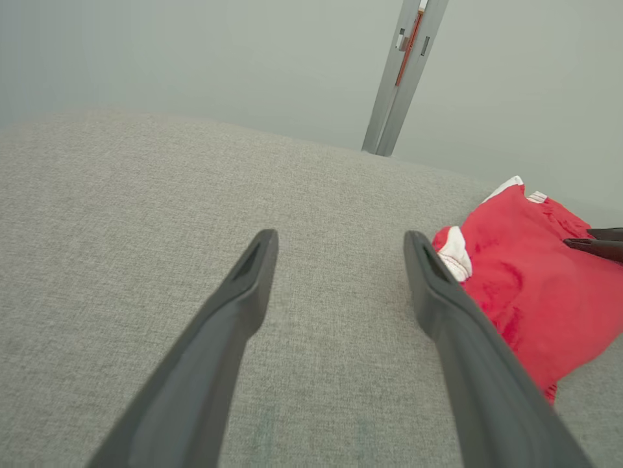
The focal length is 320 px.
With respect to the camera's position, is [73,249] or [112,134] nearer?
[73,249]

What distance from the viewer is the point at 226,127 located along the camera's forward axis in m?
0.424

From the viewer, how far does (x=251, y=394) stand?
6.74 inches

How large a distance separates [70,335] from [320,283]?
149 mm

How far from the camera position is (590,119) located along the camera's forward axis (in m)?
0.665

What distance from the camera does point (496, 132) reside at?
2.307ft

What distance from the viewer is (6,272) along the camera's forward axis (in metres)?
0.200

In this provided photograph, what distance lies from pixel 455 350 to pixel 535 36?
0.773 m

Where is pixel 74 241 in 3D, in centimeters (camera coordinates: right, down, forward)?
(-16.5, 0.5, 22.5)

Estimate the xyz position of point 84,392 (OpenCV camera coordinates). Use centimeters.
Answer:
(-11.2, 7.8, 16.0)

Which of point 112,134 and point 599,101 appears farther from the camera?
point 599,101

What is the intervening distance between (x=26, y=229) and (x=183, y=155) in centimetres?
15.1

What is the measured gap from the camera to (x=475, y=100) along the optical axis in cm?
66.0

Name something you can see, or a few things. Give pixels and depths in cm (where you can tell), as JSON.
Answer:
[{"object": "grey metal post", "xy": [399, 78], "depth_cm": 64.9}, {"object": "garment", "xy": [538, 292]}]

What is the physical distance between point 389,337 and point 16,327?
0.214m

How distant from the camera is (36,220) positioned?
235mm

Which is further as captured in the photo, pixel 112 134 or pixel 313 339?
pixel 112 134

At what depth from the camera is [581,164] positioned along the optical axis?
0.735 meters
